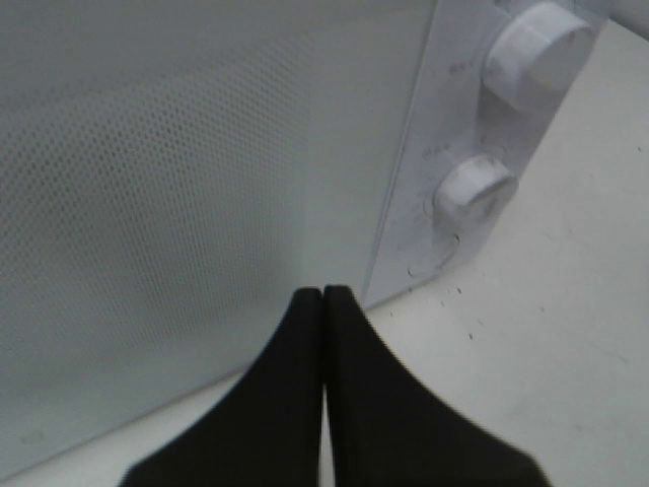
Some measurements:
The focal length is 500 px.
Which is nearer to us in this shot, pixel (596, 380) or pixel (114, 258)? pixel (114, 258)
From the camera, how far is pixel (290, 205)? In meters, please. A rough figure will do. 0.20 metres
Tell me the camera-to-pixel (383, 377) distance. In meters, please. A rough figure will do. 0.08 metres
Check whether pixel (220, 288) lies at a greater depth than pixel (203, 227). yes
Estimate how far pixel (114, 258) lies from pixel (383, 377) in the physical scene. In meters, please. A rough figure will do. 0.12 metres
